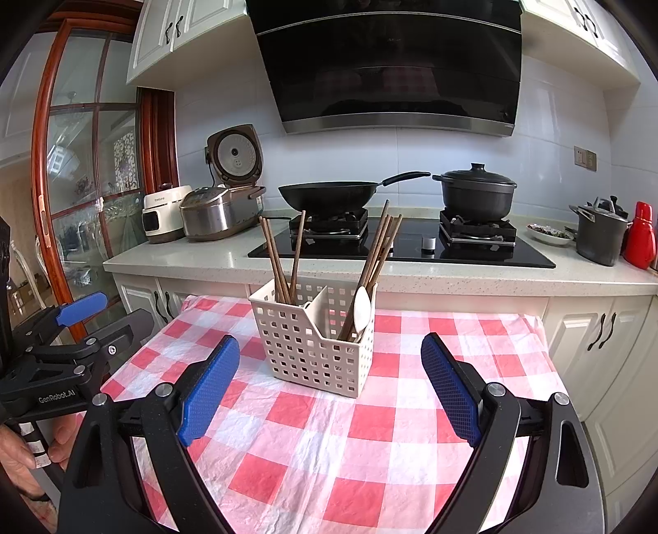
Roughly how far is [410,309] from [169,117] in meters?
1.526

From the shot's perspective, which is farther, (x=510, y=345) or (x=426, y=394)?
(x=510, y=345)

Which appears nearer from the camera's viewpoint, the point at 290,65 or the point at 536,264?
the point at 536,264

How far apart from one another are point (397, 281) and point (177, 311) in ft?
2.309

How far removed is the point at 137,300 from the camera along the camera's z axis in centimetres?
79.9

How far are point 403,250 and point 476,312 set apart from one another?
229 mm

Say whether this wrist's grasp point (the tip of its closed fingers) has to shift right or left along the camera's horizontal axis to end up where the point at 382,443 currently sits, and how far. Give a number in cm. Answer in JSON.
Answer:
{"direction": "right", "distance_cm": 6.2}

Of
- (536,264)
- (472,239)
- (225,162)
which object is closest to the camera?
(536,264)

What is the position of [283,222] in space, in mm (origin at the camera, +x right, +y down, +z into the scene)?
(-190, -198, 1008)

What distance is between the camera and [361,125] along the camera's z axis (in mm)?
832

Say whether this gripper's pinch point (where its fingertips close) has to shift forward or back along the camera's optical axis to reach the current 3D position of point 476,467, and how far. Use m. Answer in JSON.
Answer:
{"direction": "back", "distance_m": 0.089}

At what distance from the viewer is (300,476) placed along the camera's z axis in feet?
0.711

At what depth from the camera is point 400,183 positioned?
38.26 inches

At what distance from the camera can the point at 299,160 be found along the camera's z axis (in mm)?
1026

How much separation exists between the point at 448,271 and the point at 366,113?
660 millimetres

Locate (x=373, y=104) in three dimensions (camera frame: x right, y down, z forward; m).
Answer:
(0.151, -0.594, 0.750)

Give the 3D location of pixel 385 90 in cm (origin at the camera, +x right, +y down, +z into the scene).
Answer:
(18.7, -62.4, 69.7)

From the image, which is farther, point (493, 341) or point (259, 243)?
point (259, 243)

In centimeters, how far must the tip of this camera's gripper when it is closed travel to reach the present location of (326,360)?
19.7

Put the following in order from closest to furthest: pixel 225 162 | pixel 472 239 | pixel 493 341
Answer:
pixel 493 341, pixel 472 239, pixel 225 162

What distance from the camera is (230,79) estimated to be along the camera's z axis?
0.912 meters

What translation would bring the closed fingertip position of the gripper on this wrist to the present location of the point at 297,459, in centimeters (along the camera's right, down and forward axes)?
(-4.0, 18.7, 11.0)

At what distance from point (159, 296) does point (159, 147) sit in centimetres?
95.2

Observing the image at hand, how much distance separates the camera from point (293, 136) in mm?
987

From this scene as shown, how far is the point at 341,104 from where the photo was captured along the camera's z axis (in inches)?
30.42

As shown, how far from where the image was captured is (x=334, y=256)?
0.585 meters

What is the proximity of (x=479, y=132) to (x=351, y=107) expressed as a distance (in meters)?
0.495
